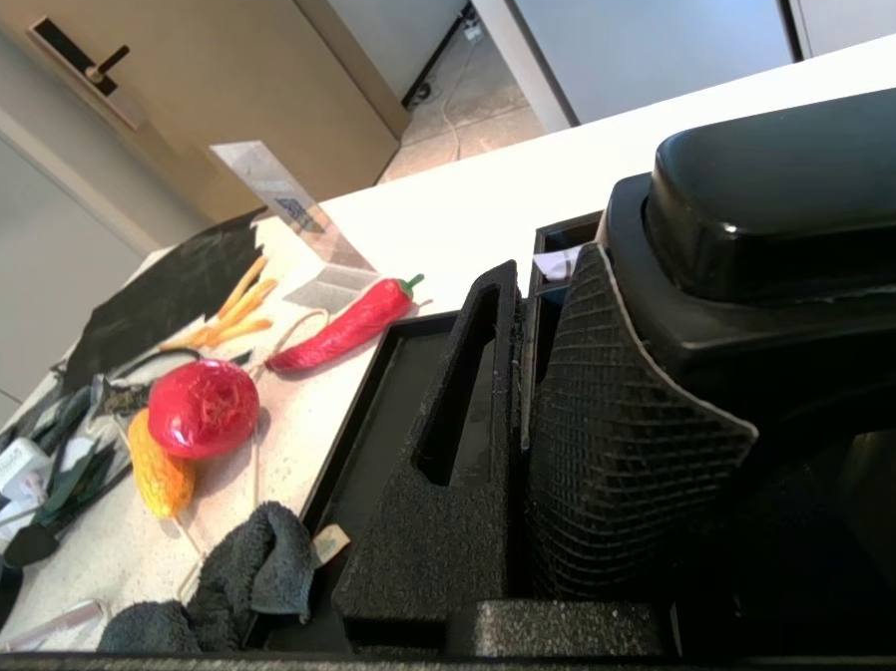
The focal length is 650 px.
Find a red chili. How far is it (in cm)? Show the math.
Pixel: (379, 308)
Edge pixels: (288, 370), (423, 276)
Span in pixels = sqrt((423 - 288)**2 + (370 - 276)**2) = 165 px
True span ~ 14.3 cm
Distance = focal length * true span / span in pixels = 650 * 14.3 / 165 = 56.3 cm
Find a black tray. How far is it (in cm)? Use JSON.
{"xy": [361, 458], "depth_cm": 44.0}
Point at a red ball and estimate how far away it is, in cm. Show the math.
Pixel: (202, 423)
Edge pixels: (204, 360), (204, 458)
Span in pixels = 458 - 360 = 98 px
True span ~ 7.4 cm
Distance = focal length * true span / span in pixels = 650 * 7.4 / 98 = 49.1 cm
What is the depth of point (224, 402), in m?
0.489
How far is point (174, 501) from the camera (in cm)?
48.1
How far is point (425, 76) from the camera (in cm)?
351.7
